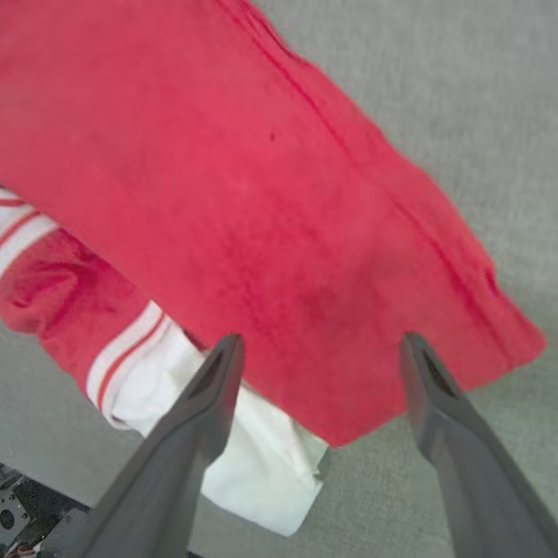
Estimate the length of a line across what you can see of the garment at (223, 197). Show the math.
True size ≈ 12.1 cm
Edge pixels: (155, 300), (311, 65)
Size in the image = √((311 − 155)² + (300 − 65)²) = 282 px
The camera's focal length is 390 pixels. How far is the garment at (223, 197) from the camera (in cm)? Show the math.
Depth = focal length × true size ÷ size in the image = 390 × 12.1 ÷ 282 = 16.7 cm
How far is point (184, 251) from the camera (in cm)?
16.1
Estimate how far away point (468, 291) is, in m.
0.145
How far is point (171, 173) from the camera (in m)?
0.167
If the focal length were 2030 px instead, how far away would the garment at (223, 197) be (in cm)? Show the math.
Depth = focal length × true size ÷ size in the image = 2030 × 12.1 ÷ 282 = 87.1 cm
